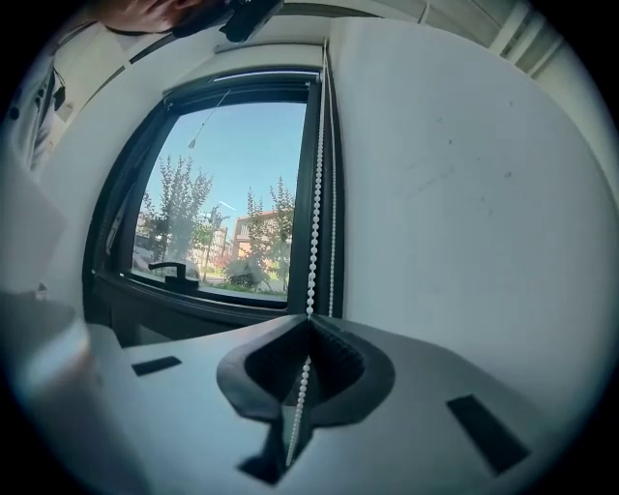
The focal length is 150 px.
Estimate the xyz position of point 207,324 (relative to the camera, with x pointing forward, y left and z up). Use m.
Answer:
(0.222, 0.192, -0.147)

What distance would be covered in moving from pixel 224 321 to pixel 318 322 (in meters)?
0.21

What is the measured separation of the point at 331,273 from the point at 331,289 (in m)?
0.02

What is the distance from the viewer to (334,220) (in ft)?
0.73

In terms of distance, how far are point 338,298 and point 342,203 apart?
0.483ft

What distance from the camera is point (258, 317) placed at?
0.728 feet

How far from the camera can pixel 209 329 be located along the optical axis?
8.69 inches

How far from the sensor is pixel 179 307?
212 mm

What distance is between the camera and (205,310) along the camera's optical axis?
8.38 inches

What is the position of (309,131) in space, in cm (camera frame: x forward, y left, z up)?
(29.6, 0.0, 27.2)

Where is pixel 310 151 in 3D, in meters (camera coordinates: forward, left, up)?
(0.284, -0.002, 0.205)

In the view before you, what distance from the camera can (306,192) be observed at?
263 millimetres

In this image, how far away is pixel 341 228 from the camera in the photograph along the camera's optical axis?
0.723 feet

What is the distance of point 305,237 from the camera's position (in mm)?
247

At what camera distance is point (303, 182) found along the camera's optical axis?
0.878ft
